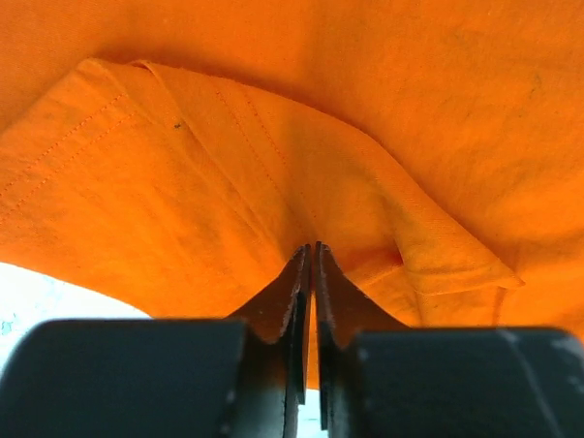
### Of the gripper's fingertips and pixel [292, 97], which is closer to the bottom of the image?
the gripper's fingertips

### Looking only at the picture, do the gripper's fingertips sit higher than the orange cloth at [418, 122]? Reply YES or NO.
NO

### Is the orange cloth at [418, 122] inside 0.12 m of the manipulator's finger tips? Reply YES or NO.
YES

